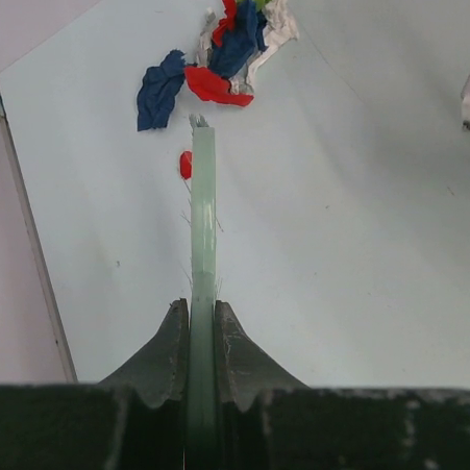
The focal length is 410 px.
Report the longest visible dimension of the blue scrap seen at (x=165, y=79). Give it in meters. Number only.
Answer: 0.104
the depth at the blue scrap seen at (x=165, y=79)? Give it in meters. Number only.
Answer: 0.506
